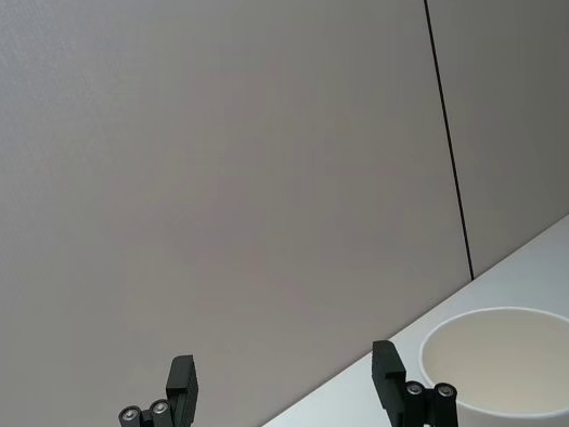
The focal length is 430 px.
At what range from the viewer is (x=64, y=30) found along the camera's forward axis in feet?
0.889

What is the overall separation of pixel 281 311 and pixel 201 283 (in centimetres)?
8.4

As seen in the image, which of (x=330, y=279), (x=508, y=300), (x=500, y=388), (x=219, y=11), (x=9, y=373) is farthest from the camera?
(x=508, y=300)

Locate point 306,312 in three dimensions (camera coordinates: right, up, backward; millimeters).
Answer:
(20, -93, -400)

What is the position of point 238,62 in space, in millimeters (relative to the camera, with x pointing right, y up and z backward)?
(-36, 118, -335)

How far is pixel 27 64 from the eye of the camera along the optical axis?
26.3 cm

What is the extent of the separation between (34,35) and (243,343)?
277 mm

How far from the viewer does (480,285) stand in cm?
49.1

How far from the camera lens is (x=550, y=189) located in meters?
0.580

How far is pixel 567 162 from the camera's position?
0.591m

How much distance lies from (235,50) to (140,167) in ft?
0.386

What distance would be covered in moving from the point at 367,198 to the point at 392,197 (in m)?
0.033

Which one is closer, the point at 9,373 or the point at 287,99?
the point at 9,373

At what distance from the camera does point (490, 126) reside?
499 millimetres

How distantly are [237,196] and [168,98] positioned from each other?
3.68 inches

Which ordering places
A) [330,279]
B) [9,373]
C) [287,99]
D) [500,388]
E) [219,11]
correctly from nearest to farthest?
[500,388], [9,373], [219,11], [287,99], [330,279]

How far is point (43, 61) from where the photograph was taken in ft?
0.877

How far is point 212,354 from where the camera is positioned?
0.355 metres

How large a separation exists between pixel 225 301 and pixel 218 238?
2.14 inches

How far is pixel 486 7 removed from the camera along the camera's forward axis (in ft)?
1.532

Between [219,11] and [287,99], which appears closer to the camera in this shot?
[219,11]

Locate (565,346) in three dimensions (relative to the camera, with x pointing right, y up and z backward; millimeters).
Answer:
(146, -69, -224)

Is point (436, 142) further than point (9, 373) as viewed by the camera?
Yes
